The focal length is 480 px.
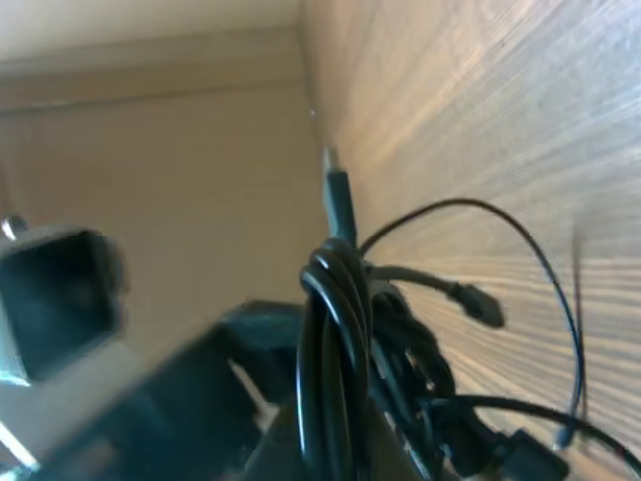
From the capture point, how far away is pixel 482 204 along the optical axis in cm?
33.8

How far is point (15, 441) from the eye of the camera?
161 mm

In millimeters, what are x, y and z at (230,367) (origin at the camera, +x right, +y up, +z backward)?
(-37, -53, -201)

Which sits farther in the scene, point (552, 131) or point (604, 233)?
point (552, 131)

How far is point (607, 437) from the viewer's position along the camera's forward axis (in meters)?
0.248

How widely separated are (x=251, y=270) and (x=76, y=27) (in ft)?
1.753

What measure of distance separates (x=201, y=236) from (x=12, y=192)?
37.0cm

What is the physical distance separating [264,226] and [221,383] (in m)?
0.754

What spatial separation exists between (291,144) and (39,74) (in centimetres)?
50.1

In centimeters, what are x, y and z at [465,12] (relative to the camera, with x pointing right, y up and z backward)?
(9.6, 15.0, -31.4)

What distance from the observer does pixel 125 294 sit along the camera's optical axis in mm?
936

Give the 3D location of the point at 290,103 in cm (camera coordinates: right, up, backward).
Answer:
(-5.9, 27.1, -95.3)

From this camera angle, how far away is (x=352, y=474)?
0.070m

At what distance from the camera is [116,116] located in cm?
94.1

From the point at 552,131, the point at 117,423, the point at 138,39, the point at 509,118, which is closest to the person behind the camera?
the point at 117,423

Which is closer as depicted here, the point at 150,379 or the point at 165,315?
the point at 150,379

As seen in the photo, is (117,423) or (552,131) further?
(552,131)

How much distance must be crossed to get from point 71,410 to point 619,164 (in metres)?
0.244

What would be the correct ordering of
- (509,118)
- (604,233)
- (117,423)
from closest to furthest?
(117,423)
(604,233)
(509,118)

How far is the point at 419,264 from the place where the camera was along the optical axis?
49.5 cm

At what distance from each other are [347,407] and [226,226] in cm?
88.5

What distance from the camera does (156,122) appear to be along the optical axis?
0.944 metres

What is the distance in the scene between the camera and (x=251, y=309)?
20.7cm
